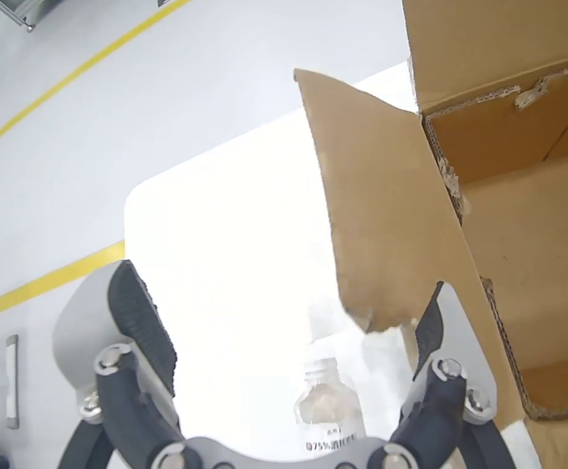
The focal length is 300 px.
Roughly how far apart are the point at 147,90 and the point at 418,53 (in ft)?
5.80

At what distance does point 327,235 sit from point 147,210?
345 millimetres

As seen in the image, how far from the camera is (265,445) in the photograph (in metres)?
0.34

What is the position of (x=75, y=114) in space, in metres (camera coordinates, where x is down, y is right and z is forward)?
(-0.725, -1.263, 1.819)

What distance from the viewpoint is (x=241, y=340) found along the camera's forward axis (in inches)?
15.90

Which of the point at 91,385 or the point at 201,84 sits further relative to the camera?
the point at 201,84

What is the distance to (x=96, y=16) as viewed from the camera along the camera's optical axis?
2.10 m

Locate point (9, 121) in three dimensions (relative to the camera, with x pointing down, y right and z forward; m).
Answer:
(-0.826, -1.989, 2.114)

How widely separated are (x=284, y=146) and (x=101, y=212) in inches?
53.52

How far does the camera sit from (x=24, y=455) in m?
1.19

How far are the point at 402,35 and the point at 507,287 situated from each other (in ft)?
4.12

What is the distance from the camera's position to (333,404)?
0.30m

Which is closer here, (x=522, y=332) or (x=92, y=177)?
(x=522, y=332)

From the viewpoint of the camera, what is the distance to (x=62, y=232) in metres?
1.54

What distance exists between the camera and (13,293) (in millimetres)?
1539

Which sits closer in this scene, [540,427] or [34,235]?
[540,427]

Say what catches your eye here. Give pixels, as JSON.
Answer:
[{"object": "clear bottle", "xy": [330, 401]}]

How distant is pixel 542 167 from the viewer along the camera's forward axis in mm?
336
